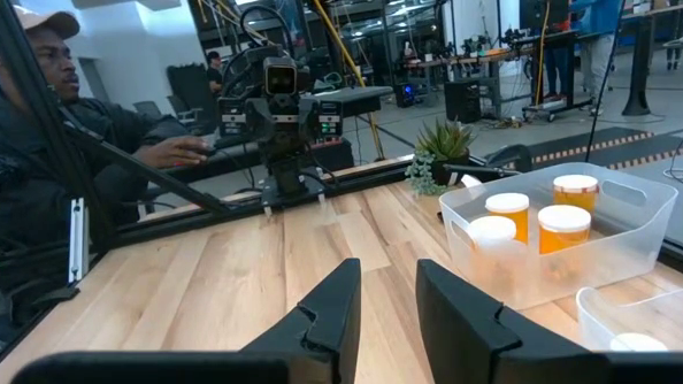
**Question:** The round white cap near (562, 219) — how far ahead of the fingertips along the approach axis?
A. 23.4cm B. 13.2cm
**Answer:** A. 23.4cm

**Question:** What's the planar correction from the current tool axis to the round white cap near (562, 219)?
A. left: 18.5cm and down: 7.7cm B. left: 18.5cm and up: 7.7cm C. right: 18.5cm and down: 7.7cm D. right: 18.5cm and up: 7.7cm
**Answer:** C. right: 18.5cm and down: 7.7cm

